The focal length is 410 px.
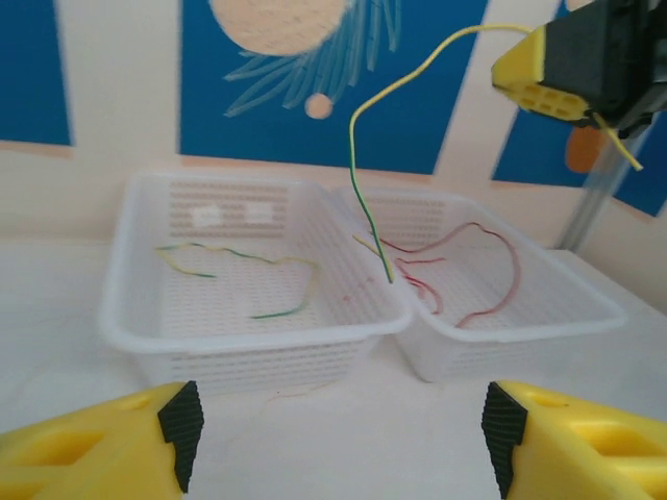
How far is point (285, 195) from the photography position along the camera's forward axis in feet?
2.027

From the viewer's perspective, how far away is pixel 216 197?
58.4cm

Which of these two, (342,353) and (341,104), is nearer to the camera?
(342,353)

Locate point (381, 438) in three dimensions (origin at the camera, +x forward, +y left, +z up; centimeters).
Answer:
(37.7, -4.4, -17.4)

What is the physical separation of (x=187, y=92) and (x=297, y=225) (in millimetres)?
237

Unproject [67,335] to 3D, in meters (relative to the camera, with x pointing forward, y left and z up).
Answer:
(0.410, 0.270, -0.087)

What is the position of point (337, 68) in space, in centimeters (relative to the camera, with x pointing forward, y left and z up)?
(56.6, -0.4, 25.1)

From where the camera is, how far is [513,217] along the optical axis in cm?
82.5

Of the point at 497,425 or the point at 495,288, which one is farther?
the point at 495,288

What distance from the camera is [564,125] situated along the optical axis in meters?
0.746

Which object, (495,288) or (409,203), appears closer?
(495,288)

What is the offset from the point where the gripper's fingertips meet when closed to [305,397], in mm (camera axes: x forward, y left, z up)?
(308, 29, -110)

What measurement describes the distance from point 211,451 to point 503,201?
68.2 cm

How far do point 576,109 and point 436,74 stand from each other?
15.92 inches

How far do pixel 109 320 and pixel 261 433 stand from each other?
161mm

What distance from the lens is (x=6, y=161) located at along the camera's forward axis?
0.499 m

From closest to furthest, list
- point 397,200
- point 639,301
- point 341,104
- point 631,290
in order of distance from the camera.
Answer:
1. point 341,104
2. point 397,200
3. point 639,301
4. point 631,290

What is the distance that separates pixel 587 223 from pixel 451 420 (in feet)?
2.158

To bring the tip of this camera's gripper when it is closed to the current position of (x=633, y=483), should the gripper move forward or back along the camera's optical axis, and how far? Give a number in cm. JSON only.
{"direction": "back", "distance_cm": 3.8}

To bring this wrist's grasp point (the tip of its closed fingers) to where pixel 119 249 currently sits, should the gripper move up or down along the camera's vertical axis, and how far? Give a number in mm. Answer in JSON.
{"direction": "up", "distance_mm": 35}

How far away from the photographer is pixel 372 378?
1.441ft

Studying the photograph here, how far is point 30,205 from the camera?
532mm

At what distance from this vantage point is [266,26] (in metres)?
0.513

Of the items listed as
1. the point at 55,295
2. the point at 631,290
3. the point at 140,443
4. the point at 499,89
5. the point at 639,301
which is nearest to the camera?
the point at 140,443

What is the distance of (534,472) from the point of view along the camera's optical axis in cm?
7.2

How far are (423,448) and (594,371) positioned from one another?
29.3 cm

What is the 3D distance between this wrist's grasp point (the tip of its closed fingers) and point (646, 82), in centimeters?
24.1
